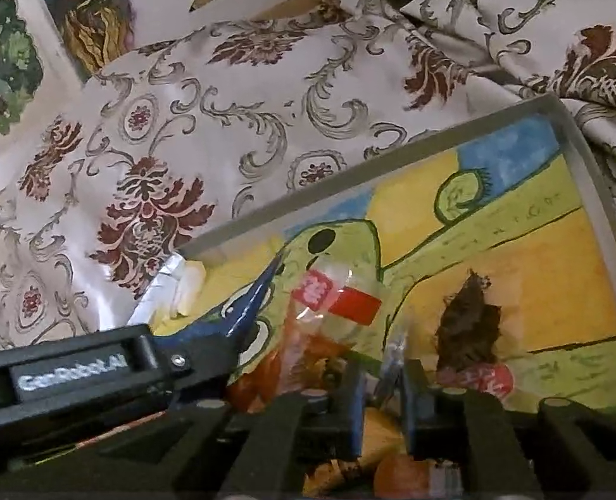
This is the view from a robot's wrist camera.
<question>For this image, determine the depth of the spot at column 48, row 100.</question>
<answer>Somewhere near 94.0cm.</answer>
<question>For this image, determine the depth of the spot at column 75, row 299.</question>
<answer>Somewhere near 45.9cm.</answer>
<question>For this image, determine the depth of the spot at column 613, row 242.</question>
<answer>Somewhere near 16.5cm.</answer>
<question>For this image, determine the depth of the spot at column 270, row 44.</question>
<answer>Somewhere near 56.1cm.</answer>
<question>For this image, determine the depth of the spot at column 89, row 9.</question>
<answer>Somewhere near 86.9cm.</answer>
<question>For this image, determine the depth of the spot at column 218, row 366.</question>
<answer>Somewhere near 19.6cm.</answer>
